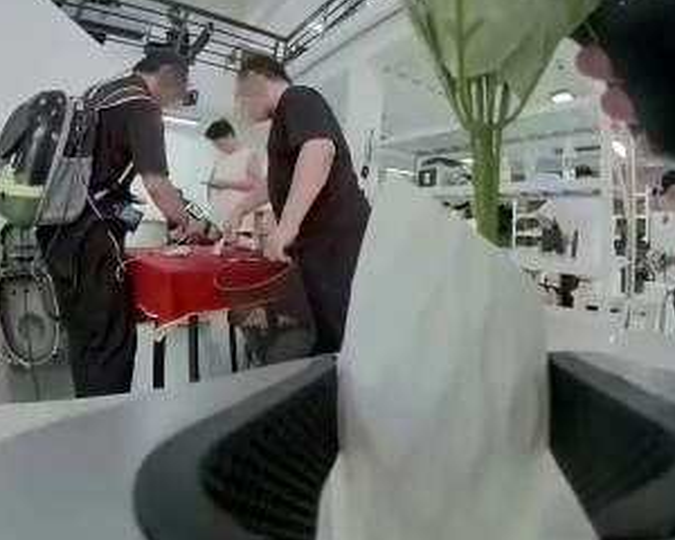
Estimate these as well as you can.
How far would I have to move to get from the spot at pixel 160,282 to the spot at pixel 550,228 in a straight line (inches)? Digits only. 79.1
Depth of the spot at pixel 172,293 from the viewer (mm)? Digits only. 1057
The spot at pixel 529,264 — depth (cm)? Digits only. 164.4
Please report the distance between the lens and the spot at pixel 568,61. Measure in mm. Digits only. 2139
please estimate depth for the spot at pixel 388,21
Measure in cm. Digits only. 226.6
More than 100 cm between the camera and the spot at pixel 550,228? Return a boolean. True
